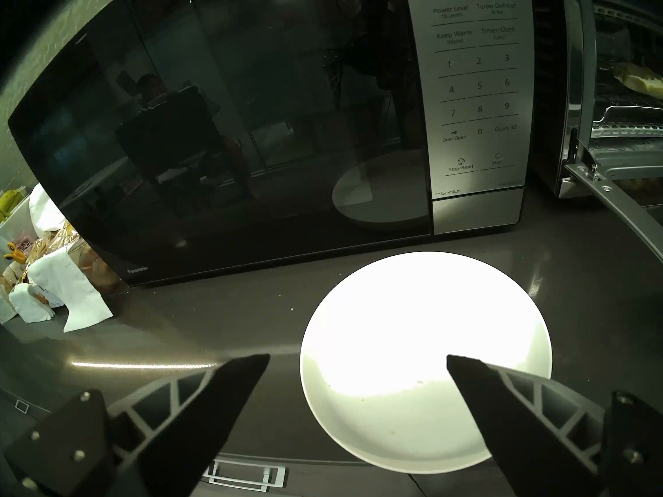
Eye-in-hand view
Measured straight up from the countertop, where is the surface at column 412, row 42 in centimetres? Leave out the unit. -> 18.4
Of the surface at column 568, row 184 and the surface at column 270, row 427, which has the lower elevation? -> surface at column 270, row 427
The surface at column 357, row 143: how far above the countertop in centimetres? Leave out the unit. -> 12.1
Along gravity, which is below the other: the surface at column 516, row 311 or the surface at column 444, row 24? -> surface at column 516, row 311
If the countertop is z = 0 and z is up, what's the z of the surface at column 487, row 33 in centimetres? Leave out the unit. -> 18.3
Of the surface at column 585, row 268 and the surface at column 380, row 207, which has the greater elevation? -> surface at column 380, row 207
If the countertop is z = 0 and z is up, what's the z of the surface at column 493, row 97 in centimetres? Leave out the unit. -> 13.7
